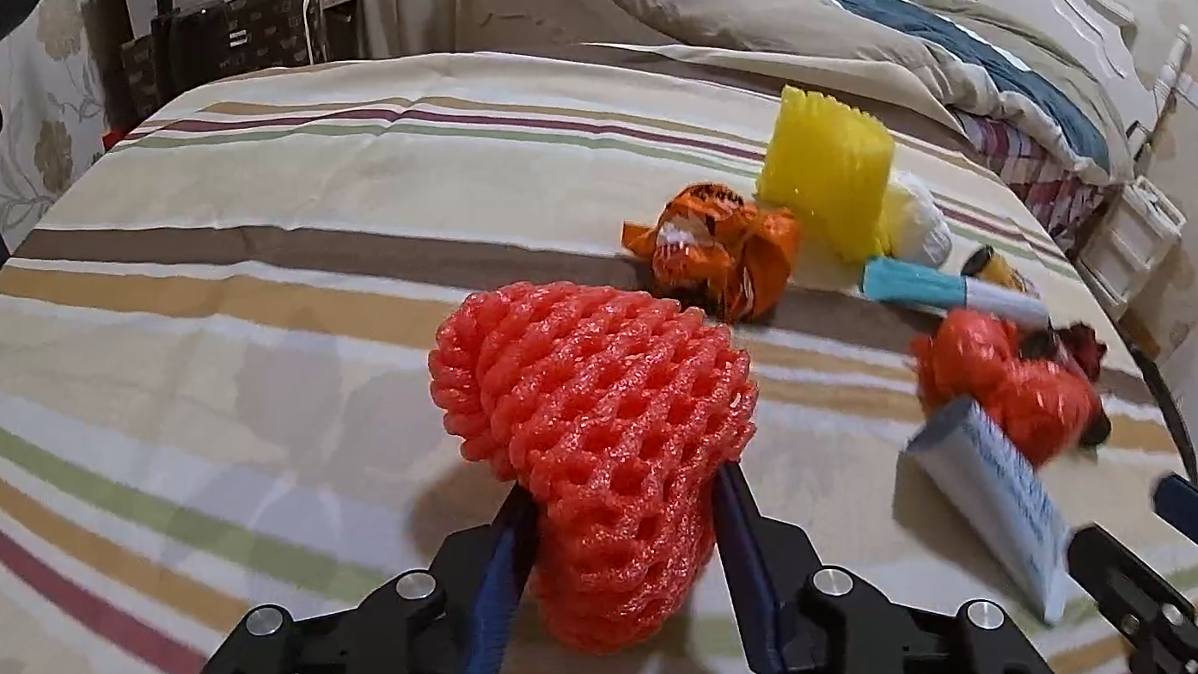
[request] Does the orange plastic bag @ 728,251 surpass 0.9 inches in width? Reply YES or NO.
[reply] YES.
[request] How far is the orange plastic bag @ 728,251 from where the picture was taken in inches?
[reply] 7.4
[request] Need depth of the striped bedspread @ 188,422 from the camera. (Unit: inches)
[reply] 5.3
